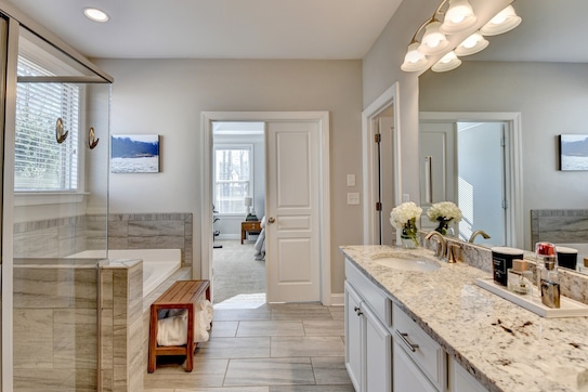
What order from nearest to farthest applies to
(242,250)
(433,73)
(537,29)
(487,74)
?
(537,29) < (487,74) < (433,73) < (242,250)

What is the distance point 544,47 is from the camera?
44.6 inches

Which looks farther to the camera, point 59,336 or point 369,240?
point 369,240

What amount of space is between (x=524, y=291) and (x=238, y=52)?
300 cm

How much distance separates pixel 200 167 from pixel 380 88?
1.98m

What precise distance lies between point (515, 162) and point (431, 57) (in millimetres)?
901

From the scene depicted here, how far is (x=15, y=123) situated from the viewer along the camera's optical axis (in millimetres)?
1289

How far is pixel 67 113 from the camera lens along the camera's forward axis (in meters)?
1.77

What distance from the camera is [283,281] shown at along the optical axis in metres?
3.26

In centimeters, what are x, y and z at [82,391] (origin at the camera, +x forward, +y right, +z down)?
(154, -111, 102)

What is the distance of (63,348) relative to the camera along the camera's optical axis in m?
1.53

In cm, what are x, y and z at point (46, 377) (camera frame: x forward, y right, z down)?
(150, -127, 93)

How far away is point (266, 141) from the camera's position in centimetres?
321

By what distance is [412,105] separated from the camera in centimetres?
202

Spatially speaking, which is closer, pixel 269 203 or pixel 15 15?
pixel 15 15

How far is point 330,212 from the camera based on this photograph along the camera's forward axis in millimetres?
3179

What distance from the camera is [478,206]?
1.53 metres

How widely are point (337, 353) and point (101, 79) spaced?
2.50 metres

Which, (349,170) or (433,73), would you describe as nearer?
(433,73)

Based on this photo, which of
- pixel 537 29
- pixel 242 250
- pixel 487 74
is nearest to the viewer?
pixel 537 29

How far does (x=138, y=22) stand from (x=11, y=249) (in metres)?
2.07

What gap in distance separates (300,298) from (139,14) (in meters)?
3.10

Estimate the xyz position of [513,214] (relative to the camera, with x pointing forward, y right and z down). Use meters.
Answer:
(1.30, 0.99, 0.08)
